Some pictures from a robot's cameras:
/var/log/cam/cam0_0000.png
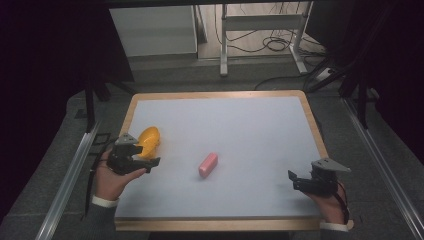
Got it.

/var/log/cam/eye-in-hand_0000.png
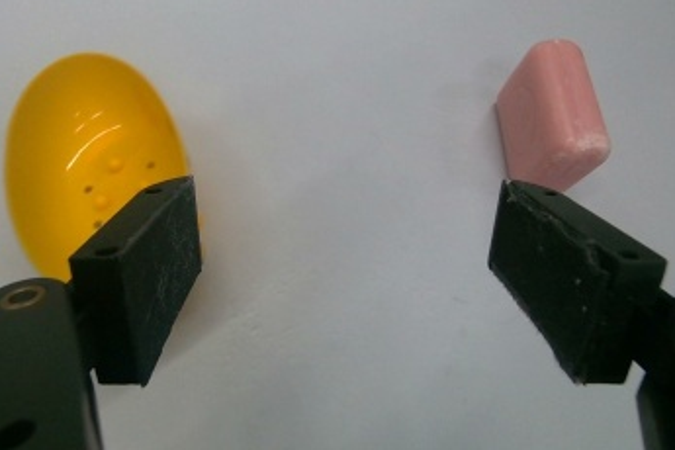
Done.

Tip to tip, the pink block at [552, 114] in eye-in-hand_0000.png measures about 0.081 meters.
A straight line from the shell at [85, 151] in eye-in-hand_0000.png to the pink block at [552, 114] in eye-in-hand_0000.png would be 0.236 meters long.
